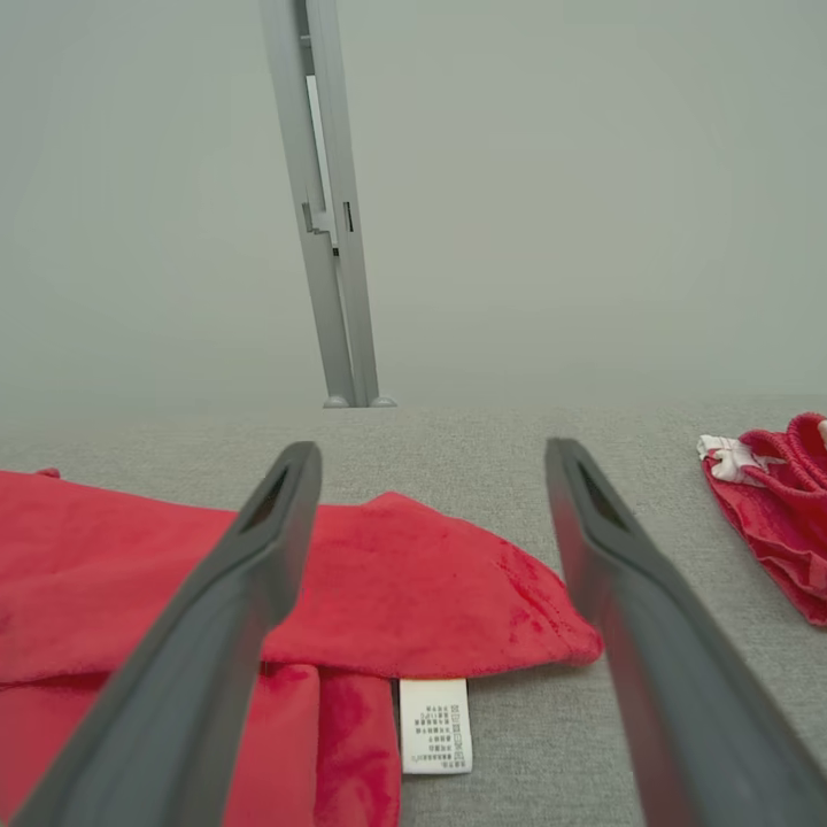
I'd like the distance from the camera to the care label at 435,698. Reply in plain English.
The care label at 435,698 lies at roughly 21.5cm from the camera.
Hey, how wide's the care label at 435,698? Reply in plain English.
The care label at 435,698 is roughly 2.5cm across.
